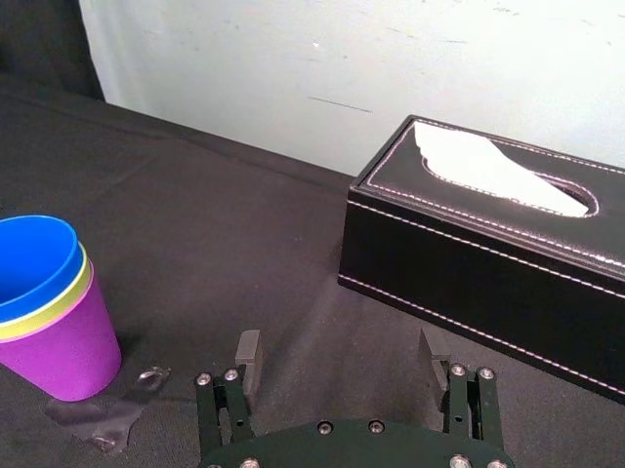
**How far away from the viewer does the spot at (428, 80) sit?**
approx. 0.572 m

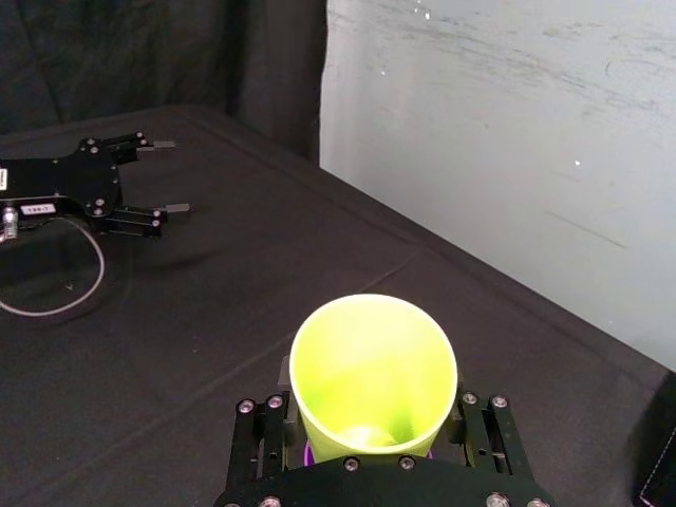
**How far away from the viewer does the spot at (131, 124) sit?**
approx. 0.707 m

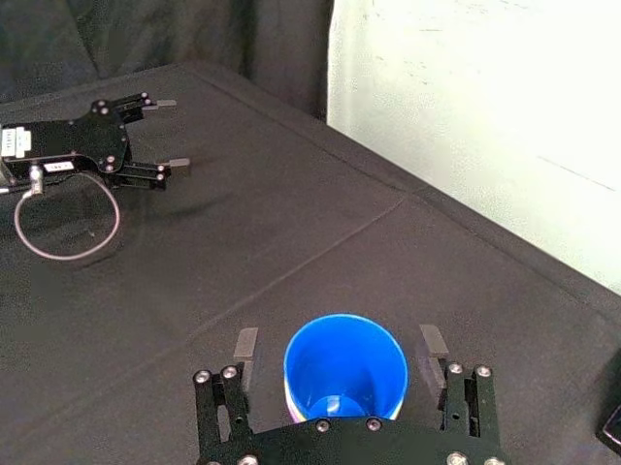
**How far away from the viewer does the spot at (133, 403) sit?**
approx. 0.285 m

